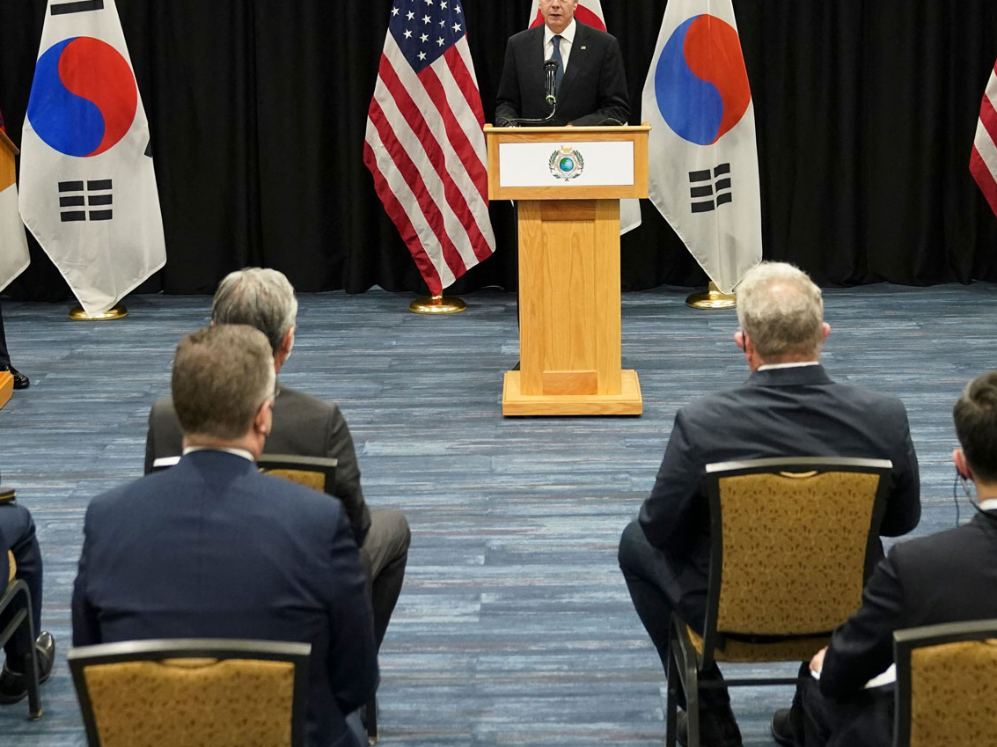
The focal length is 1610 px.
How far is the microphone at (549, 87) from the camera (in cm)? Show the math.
Edges: (557, 62), (517, 127)
Actual size across the view ≈ 31.4 cm
Size in the image = √((557 − 517)² + (127 − 62)²) = 76 px
Depth = focal length × actual size / size in the image = 1610 × 31.4 / 76 = 665.2 cm
